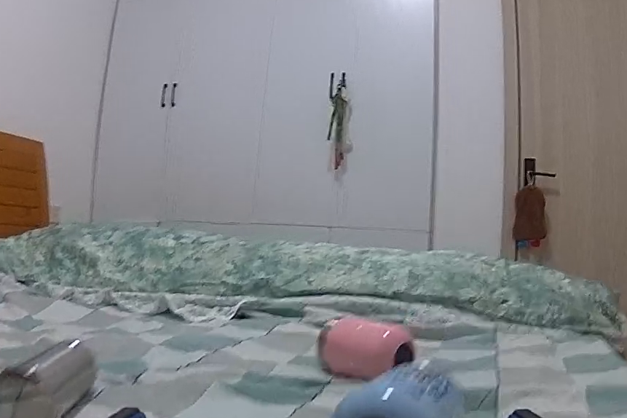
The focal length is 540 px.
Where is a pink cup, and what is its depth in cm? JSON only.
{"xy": [365, 346], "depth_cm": 65.4}
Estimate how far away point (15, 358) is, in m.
0.617
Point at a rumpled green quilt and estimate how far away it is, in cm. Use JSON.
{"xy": [298, 263], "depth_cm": 118.6}
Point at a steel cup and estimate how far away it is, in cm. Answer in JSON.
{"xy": [44, 395], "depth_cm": 37.7}
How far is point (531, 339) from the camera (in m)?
0.904
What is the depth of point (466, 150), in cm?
219.9
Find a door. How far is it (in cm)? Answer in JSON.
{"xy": [597, 139], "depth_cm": 207.0}
